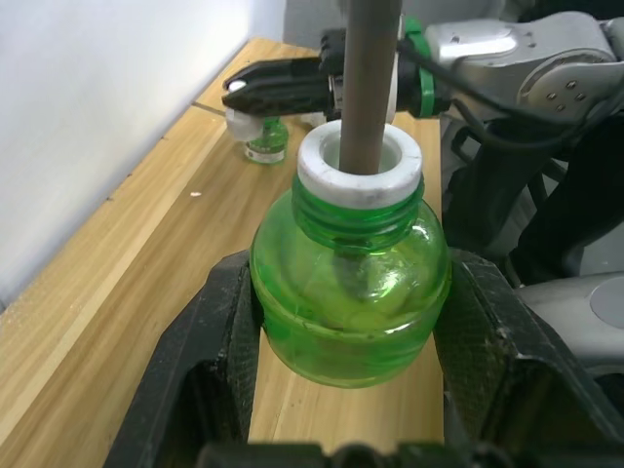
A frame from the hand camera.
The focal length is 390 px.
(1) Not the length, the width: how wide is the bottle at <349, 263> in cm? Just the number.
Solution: 4.0
